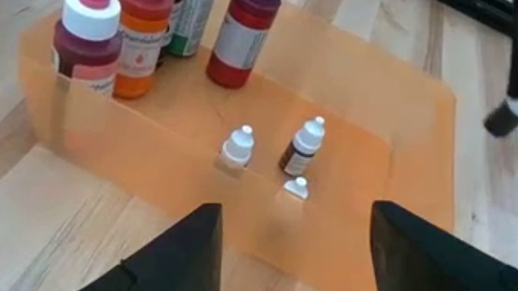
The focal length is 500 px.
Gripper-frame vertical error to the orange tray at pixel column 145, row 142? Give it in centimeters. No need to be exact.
3 down
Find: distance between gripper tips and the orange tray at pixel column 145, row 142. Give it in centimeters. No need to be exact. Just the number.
16
